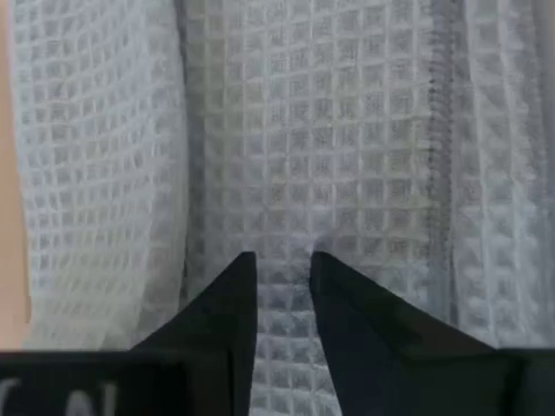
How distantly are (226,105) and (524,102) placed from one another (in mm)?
81

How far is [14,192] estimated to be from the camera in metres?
0.158

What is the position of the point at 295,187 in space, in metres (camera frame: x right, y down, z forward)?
(0.005, -0.006, 0.114)

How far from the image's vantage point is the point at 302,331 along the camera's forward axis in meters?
0.114

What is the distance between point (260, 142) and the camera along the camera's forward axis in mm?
117

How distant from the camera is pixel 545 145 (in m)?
0.095

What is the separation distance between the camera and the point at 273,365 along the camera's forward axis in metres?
0.116

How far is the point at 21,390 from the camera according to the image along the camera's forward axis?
33mm

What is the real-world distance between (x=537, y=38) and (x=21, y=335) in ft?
0.692

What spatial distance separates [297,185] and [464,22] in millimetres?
60

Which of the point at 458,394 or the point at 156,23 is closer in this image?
the point at 458,394

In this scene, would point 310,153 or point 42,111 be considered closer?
point 310,153

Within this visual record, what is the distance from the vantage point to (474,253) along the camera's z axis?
9.9 cm

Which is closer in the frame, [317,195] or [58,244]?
[317,195]

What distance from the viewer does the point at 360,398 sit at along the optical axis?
75 millimetres

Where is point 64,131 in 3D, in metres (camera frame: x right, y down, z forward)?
(-0.082, -0.030, 0.139)

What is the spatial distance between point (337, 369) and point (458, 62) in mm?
82
